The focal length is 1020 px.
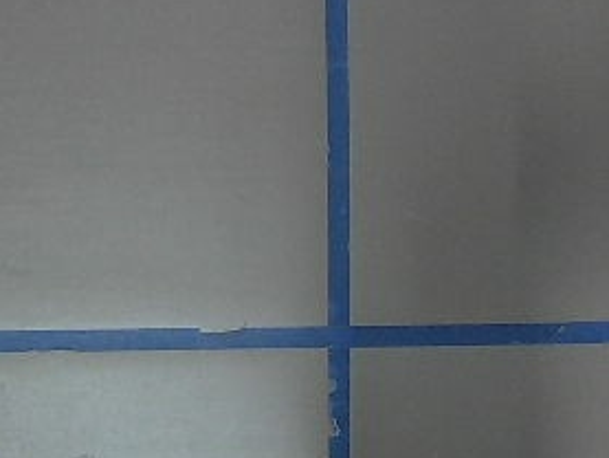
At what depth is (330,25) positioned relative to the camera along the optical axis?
46.1 cm

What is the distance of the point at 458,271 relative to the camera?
1.519 ft

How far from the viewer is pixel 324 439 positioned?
0.46m

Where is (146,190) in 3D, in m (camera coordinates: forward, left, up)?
(0.462, 0.071, 0.017)

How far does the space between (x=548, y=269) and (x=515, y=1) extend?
0.12 m

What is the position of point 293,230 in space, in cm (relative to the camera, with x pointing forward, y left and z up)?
(46.2, 0.5, -0.1)

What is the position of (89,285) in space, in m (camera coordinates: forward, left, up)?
(0.462, 0.098, -0.026)

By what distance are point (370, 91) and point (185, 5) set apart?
0.09 meters

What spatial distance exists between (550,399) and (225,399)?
150 mm

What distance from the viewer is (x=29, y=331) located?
462 millimetres

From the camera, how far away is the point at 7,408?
46.3 cm

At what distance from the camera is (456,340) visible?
0.46m

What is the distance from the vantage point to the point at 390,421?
0.46m

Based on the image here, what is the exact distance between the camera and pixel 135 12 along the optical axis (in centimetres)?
46.0

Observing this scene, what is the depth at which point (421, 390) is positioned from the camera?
0.46 meters

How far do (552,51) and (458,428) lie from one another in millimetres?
173

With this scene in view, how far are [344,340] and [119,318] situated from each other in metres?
0.10
